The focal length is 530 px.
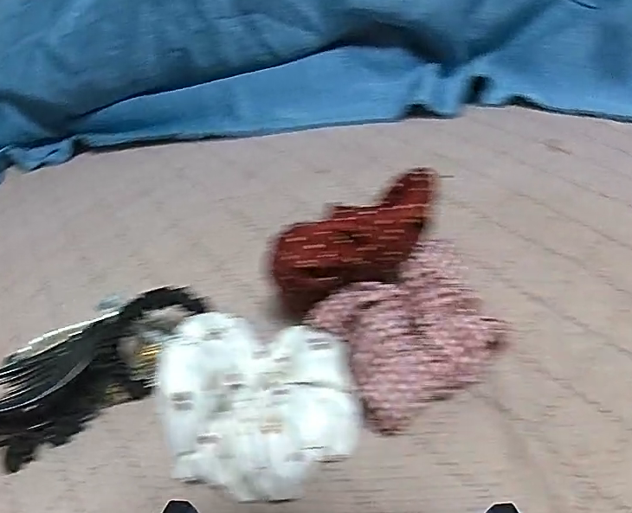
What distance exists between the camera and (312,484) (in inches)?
7.68

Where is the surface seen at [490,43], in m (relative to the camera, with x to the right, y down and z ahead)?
(0.164, -0.215, 0.473)

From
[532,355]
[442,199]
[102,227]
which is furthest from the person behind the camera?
[102,227]

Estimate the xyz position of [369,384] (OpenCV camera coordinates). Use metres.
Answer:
(0.021, 0.049, 0.201)

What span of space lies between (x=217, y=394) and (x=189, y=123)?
37.0cm

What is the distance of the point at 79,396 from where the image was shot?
0.24 m

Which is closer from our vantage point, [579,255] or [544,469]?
[544,469]

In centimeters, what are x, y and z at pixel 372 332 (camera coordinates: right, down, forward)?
(2.3, 3.1, 21.2)

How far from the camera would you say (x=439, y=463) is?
19.2 cm

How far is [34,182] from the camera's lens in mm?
526

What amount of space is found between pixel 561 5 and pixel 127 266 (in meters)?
0.45

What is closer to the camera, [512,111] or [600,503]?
[600,503]

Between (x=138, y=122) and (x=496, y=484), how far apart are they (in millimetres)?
496

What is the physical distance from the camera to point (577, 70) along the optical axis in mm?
430

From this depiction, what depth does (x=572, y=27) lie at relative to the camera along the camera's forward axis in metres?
0.43

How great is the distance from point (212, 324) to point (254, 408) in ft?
0.15

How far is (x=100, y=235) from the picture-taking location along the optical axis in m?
0.39

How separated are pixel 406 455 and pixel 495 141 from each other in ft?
0.88

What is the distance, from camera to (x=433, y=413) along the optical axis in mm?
210

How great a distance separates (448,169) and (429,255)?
13.7 centimetres

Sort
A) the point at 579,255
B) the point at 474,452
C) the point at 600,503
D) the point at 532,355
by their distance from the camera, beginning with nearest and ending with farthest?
the point at 600,503, the point at 474,452, the point at 532,355, the point at 579,255

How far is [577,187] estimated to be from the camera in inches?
12.52

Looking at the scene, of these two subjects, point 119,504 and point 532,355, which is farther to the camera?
point 532,355
